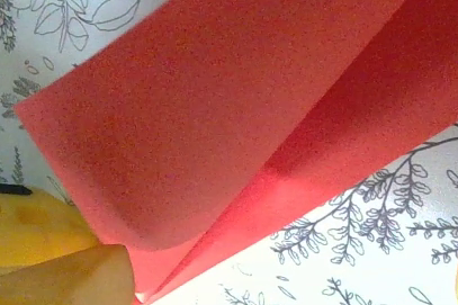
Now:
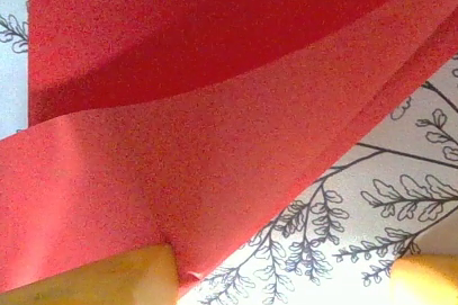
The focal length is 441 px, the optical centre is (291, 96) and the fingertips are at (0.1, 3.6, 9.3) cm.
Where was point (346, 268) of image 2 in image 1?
[417, 242]
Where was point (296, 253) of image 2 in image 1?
[372, 219]
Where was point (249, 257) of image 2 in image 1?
[327, 215]
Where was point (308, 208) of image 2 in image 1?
[393, 178]
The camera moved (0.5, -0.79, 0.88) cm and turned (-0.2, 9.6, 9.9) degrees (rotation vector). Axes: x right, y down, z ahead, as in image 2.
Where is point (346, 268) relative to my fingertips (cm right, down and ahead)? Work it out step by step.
In image 1: (417, 242)
Lens distortion: small
Corrected for the turn = (417, 242) rotated by (0.2, -9.6, -9.9) degrees = (362, 218)
Parallax in y = 218 - 268 = -50 px
Pixels from centre = 218 - 96 = 122 px
Depth = (focal length · move down - pixels from centre · move ahead) / parallax = (441 · (-0.79) - 122 · 0.88) / (-50) = (-348.39 - 107.36) / (-50) = -455.75 / (-50) = 9.1 cm
Right of the camera = (x - centre x) · depth / focal length = (346 - 291) · 9.1 / 441 = 1.1 cm
Down from the camera = (y - centre y) · depth / focal length = (268 - 96) · 9.1 / 441 = 3.5 cm
Offset = (right, down, depth) - fingertips = (1.1, 3.5, 9.1) - (0.1, 3.6, 9.3) = (1.0, -0.1, -0.2) cm
Would closing now pinch that exact spot? yes
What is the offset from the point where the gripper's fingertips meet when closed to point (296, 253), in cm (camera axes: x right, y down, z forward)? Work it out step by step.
In image 1: (372, 219)
Lens distortion: small
Corrected for the turn = (372, 219) rotated by (0.2, -9.6, -9.9) degrees = (317, 206)
Parallax in y = 206 - 253 = -47 px
Pixels from centre = 206 - 96 = 110 px
Depth = (focal length · move down - pixels from centre · move ahead) / parallax = (441 · (-0.79) - 110 · 0.88) / (-47) = (-348.39 - 96.8) / (-47) = -445.19 / (-47) = 9.5 cm
Right of the camera = (x - centre x) · depth / focal length = (296 - 291) · 9.5 / 441 = 0.1 cm
Down from the camera = (y - centre y) · depth / focal length = (253 - 96) · 9.5 / 441 = 3.4 cm
Offset = (right, down, depth) - fingertips = (0.1, 3.4, 9.5) - (0.1, 3.6, 9.3) = (0.0, -0.2, 0.2) cm
Would closing now pinch that exact spot? yes
